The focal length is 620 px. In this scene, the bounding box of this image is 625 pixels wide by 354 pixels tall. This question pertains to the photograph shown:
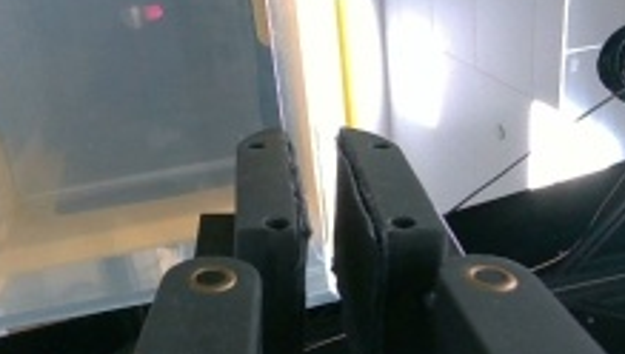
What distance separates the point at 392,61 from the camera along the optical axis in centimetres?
407.7

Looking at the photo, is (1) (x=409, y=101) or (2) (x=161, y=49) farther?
(1) (x=409, y=101)

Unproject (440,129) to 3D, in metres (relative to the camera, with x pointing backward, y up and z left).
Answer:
(-3.711, 0.281, -0.744)

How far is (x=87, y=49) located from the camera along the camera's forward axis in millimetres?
161

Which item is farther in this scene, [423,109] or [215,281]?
[423,109]

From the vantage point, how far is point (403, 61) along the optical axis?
3.943 m

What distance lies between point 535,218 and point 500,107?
1.819 meters

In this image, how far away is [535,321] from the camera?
0.066 metres

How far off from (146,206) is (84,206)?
0.018 meters

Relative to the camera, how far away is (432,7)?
138.45 inches

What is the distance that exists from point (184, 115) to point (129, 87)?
0.017m

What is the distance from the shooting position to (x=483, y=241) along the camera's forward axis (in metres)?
1.409

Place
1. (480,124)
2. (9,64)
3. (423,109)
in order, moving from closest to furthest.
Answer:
(9,64) < (480,124) < (423,109)

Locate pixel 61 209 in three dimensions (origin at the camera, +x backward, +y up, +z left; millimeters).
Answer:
(-175, -10, 73)

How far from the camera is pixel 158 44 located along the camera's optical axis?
0.537ft

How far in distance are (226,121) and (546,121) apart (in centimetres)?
284.6

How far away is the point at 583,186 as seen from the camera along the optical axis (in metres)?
1.425

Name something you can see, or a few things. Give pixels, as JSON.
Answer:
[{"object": "clear plastic drawer", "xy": [84, 69]}]
